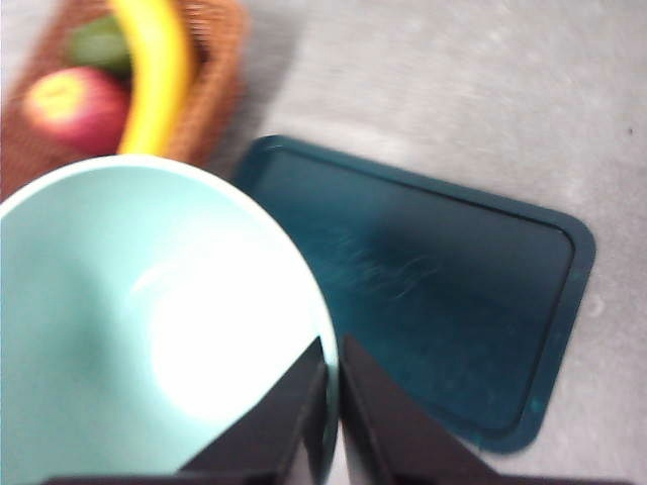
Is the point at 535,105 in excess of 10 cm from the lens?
yes
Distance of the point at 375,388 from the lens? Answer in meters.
0.09 m
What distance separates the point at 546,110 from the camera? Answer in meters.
0.33 m
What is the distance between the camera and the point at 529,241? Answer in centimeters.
31 cm
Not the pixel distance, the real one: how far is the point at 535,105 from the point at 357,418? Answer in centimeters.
31 cm
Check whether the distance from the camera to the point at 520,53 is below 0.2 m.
no
